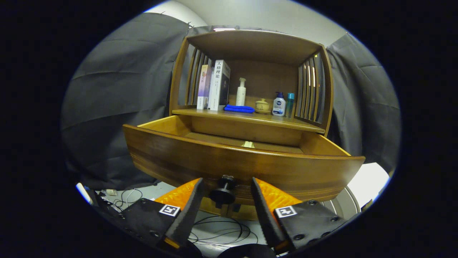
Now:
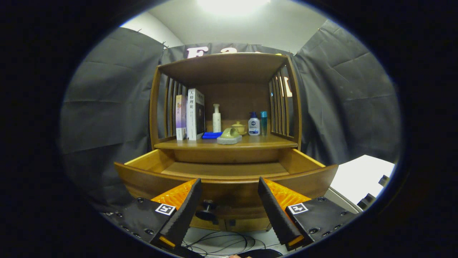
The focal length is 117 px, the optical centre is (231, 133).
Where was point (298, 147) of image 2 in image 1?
[325, 134]
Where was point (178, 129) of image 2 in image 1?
[200, 97]
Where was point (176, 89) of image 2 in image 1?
[202, 60]
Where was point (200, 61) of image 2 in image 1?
[231, 35]
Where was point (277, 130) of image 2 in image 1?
[303, 115]
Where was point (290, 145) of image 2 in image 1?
[316, 130]
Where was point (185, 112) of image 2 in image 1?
[209, 82]
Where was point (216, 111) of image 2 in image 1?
[241, 86]
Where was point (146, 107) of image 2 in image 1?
[168, 78]
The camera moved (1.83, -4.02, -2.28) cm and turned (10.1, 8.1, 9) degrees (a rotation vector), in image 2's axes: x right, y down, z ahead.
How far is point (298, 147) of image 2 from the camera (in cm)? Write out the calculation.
Match in image 1: (325, 134)
Lens distortion: too large to triangulate
Depth ≈ 34.7 cm
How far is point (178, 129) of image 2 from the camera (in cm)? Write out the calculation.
Match in image 1: (200, 97)
Lens distortion: too large to triangulate
Depth ≈ 50.4 cm
